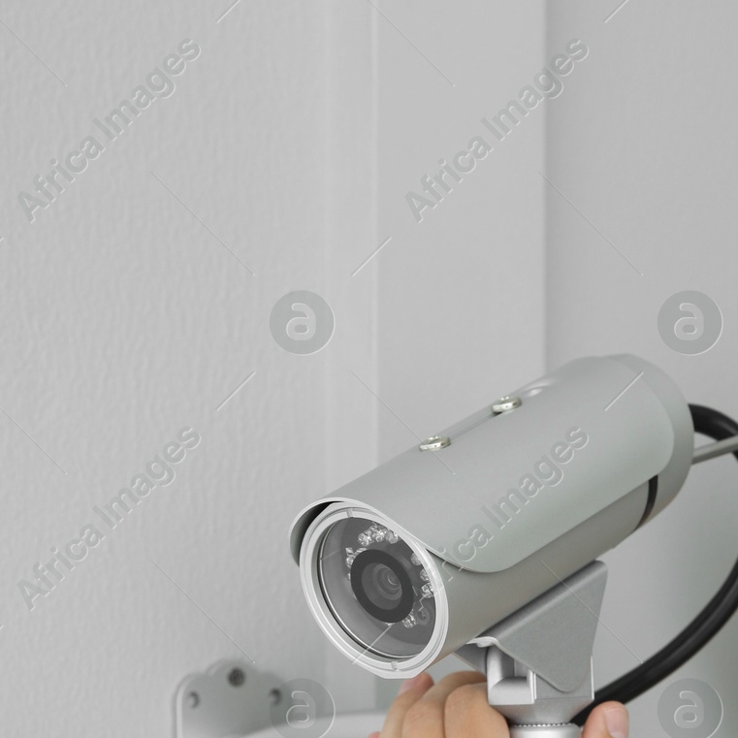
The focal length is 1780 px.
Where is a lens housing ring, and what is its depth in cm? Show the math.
Position in the image: (336, 618)
Edge pixels: (314, 519), (424, 669)
Size in the image = sqrt((424 - 314)**2 + (669 - 519)**2) = 186 px
Real size ~ 7.2 cm
Distance = focal length * real size / size in the image = 1780 * 7.2 / 186 = 68.9 cm
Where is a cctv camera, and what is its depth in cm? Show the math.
Position in the image: (491, 511)
Edge pixels: (314, 616), (683, 399)
Size in the image = sqrt((683 - 314)**2 + (616 - 399)**2) = 428 px
Real size ~ 16.5 cm
Distance = focal length * real size / size in the image = 1780 * 16.5 / 428 = 68.6 cm
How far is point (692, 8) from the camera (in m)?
0.975
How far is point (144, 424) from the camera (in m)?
0.744
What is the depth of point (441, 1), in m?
0.824
